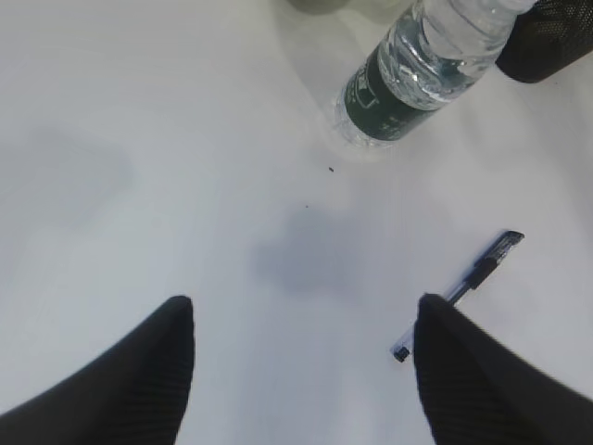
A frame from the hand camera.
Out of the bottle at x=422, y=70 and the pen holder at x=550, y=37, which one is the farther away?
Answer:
the pen holder
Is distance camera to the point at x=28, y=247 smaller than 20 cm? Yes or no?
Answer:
no
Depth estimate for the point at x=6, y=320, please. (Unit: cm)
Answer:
approx. 26.7 cm
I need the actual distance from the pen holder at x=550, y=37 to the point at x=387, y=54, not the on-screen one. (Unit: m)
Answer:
approx. 0.184 m
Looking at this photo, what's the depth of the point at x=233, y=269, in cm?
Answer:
approx. 31.1 cm
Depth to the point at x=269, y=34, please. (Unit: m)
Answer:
approx. 0.356 m
